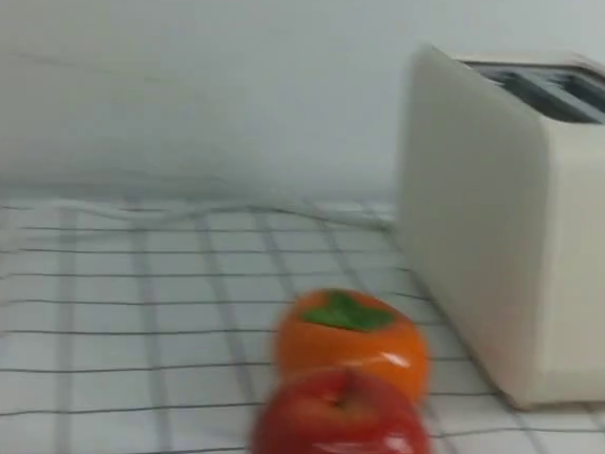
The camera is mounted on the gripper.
Looking through the camera, the spot at (335, 159) is about 627 millimetres away.
Along the camera's viewing axis, the spot at (595, 171) is 352 millimetres out.
In camera coordinates, the spot at (466, 117) has a depth of 428 millimetres.
Of the spot at (317, 126) and the spot at (578, 296), the one nearer the lens is the spot at (578, 296).
The spot at (104, 267) appears at a camera distance of 487 millimetres.
The spot at (20, 252) sits 492 millimetres from the camera.
